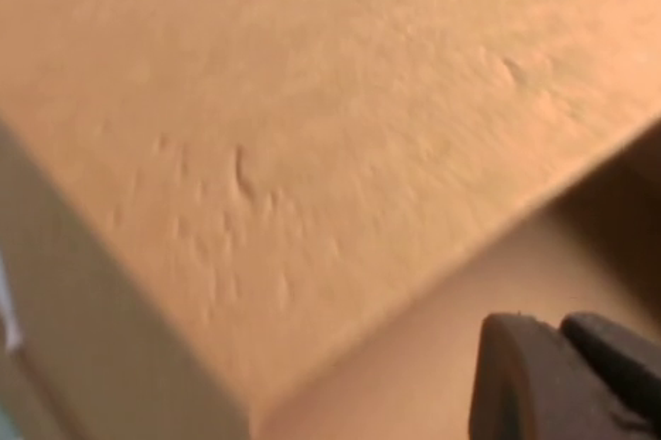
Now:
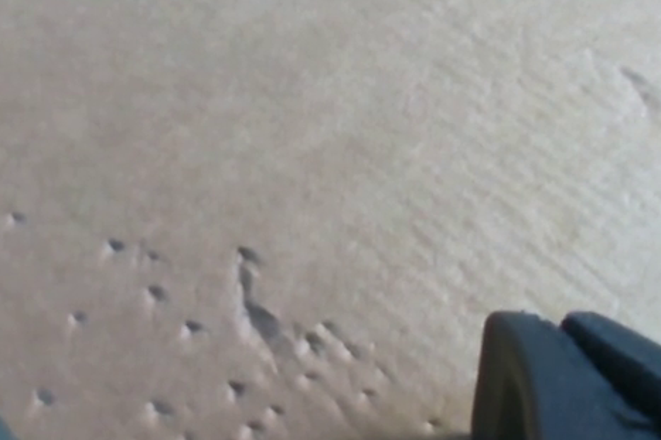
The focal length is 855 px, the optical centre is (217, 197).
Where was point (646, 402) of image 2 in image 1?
on the gripper
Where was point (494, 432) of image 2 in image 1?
on the gripper
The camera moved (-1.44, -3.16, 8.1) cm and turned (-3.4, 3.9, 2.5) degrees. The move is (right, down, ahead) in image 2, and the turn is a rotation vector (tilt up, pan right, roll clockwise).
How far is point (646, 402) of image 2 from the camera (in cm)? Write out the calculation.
Match in image 1: it moves with the camera, so can't triangulate
Depth: about 9.1 cm
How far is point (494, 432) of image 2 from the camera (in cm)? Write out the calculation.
Match in image 1: it moves with the camera, so can't triangulate
Depth: about 10.8 cm
